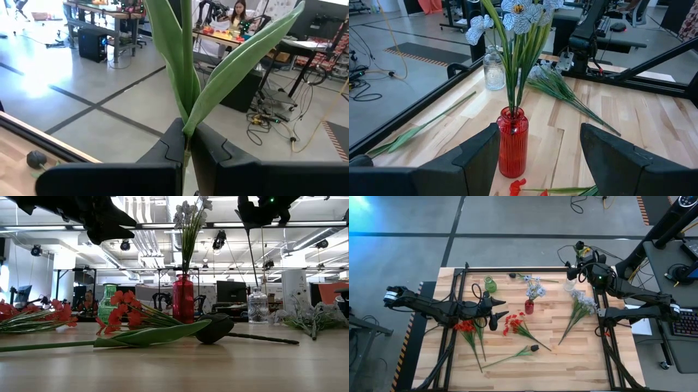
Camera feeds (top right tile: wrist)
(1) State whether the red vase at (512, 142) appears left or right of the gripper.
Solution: Left
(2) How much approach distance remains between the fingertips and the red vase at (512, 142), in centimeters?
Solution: Approximately 13.1 centimeters
